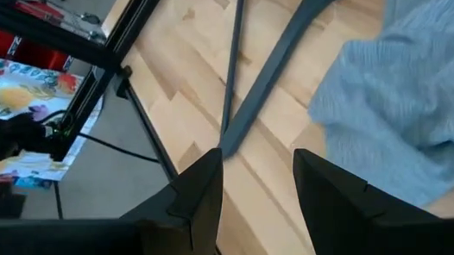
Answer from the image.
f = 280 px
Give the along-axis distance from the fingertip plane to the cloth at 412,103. 10.1 centimeters
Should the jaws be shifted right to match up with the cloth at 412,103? Yes
